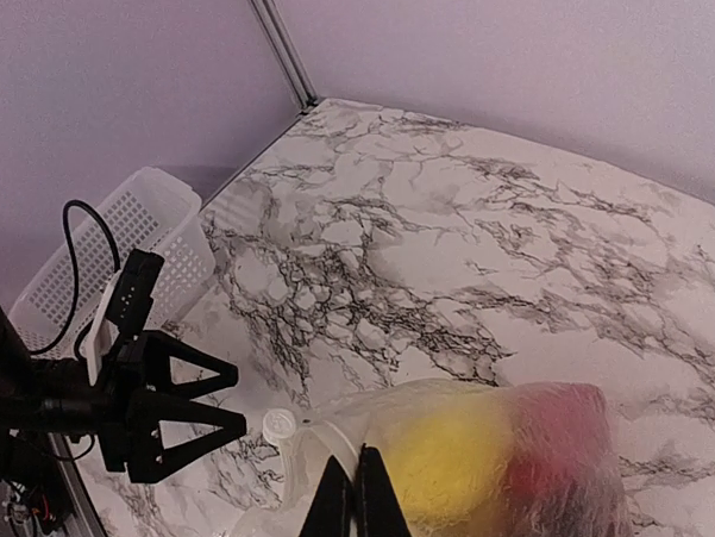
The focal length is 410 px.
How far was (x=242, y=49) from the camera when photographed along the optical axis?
2.137 feet

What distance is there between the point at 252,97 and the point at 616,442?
0.76 meters

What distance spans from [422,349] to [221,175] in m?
0.53

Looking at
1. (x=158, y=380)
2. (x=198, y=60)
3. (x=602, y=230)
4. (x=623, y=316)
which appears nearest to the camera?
(x=158, y=380)

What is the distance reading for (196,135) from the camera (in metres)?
0.65

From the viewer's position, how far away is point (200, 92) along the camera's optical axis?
24.70 inches

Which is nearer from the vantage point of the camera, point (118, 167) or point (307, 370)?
point (307, 370)

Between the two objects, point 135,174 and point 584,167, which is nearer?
point 584,167

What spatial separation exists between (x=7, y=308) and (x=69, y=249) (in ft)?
0.50

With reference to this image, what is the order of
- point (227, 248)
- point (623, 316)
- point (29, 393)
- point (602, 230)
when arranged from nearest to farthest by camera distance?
point (29, 393), point (623, 316), point (602, 230), point (227, 248)

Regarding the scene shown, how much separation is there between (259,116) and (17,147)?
44.5 centimetres

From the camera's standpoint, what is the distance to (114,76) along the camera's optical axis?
0.51m

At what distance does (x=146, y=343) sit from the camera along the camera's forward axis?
0.28 m

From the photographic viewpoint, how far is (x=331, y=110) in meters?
0.69

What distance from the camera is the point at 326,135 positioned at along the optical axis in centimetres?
64.0

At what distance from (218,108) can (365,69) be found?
269 millimetres

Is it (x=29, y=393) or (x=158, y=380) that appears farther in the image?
(x=158, y=380)

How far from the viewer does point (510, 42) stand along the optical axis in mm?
420

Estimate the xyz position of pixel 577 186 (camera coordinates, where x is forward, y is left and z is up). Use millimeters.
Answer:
(423, -256, 94)

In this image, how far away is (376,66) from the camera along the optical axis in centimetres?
60.3

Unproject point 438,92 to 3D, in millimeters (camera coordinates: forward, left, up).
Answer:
(561, -121, 259)

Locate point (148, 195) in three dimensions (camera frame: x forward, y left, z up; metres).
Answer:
(0.595, 0.337, 0.117)

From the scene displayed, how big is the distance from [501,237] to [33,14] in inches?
27.13
